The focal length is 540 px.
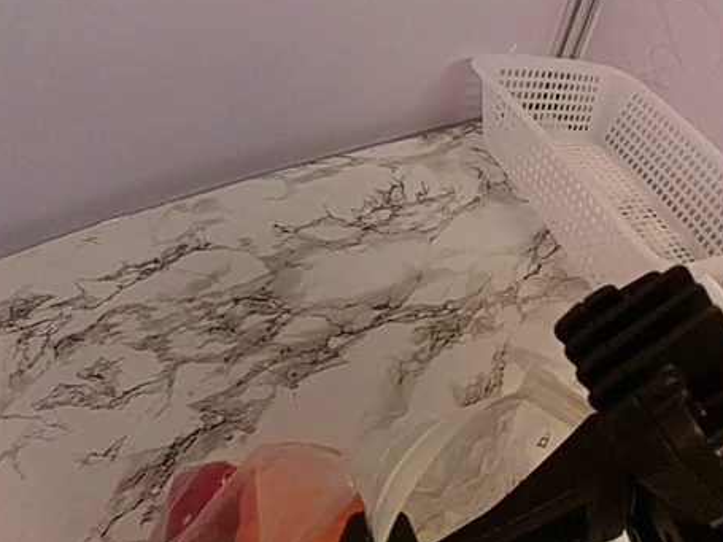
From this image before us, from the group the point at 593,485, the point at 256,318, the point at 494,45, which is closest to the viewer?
the point at 593,485

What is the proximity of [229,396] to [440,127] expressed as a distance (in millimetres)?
437

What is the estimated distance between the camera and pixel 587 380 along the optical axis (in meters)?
0.077

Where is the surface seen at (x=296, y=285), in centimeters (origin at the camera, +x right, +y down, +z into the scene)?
(-5.3, 1.2, 43.3)

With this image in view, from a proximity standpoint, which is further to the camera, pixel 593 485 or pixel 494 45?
pixel 494 45

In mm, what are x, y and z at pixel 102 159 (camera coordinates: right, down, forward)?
(-227, -96, 426)

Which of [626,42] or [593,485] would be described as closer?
[593,485]

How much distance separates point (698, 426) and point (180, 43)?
1.454ft

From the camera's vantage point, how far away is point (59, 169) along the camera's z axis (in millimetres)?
405

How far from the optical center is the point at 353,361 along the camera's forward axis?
0.392 meters

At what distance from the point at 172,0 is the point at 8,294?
0.271m

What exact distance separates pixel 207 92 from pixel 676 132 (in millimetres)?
537

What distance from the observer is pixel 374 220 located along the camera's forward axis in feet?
1.642

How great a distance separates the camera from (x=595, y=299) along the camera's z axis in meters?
0.082

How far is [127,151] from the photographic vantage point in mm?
437

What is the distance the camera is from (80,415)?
32.3cm

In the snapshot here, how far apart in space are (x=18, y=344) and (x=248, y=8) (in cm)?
32.9

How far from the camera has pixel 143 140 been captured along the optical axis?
44.0cm

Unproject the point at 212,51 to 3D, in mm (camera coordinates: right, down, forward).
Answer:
(-129, -187, 422)

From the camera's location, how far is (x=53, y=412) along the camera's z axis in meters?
0.320

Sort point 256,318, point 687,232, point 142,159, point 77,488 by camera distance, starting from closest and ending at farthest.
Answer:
1. point 77,488
2. point 256,318
3. point 142,159
4. point 687,232

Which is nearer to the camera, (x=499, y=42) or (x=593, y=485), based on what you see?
(x=593, y=485)

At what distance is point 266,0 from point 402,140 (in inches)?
10.13
